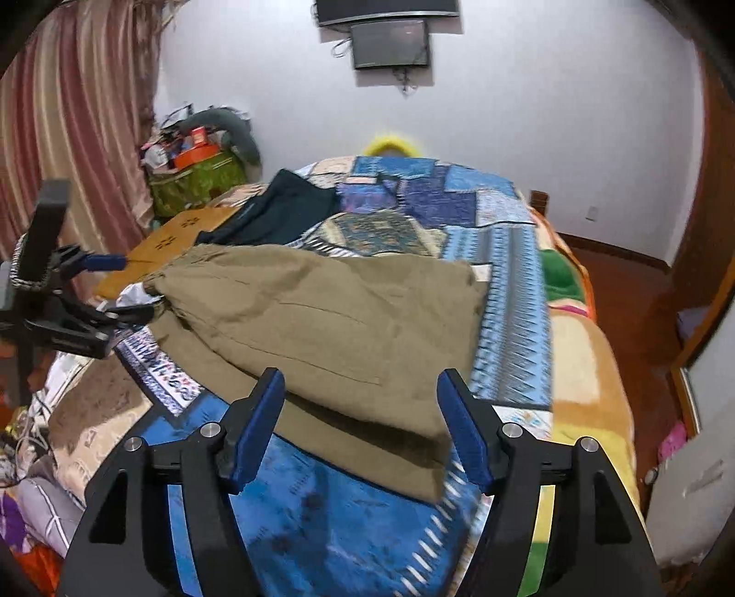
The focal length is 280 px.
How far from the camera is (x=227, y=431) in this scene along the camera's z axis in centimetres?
7.4

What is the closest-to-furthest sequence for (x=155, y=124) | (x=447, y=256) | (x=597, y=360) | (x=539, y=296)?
(x=597, y=360), (x=539, y=296), (x=447, y=256), (x=155, y=124)

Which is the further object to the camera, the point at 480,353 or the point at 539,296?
the point at 539,296

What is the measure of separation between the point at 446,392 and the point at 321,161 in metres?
0.928

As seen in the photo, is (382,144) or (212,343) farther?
(382,144)

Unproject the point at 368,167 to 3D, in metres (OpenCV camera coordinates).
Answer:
(0.028, -0.412, 0.787)

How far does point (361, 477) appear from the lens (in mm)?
160

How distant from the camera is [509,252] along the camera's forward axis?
0.431 meters

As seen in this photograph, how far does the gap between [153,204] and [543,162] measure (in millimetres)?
2456

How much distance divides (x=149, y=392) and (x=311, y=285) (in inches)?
7.11

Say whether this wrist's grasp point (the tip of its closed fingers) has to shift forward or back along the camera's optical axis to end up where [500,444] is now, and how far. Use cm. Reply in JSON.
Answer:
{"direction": "back", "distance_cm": 6.1}

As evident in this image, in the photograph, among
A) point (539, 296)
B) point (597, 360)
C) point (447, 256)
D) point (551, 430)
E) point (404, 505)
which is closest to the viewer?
point (404, 505)

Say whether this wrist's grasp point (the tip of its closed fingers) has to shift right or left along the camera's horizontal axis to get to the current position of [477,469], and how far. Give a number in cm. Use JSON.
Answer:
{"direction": "right", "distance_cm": 3.3}

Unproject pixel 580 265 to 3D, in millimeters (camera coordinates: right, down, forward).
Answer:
(360, -64, 358)

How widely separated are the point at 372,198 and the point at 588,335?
2.019 feet

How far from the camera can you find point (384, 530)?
0.446ft

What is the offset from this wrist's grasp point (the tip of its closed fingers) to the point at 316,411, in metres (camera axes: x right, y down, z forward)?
(-0.032, 0.040, 0.061)

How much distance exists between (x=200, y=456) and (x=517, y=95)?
1670 millimetres

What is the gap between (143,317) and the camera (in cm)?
19.2

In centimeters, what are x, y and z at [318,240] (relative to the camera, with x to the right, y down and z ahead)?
(-6.9, -10.6, 46.3)

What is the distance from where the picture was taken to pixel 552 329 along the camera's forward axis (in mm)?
259

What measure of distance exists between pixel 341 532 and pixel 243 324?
179 mm

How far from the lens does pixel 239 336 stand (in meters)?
0.219

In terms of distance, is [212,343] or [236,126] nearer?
[212,343]

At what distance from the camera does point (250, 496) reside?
0.449 feet

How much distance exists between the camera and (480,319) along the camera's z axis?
0.320m

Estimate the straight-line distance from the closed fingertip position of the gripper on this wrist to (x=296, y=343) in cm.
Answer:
9.9
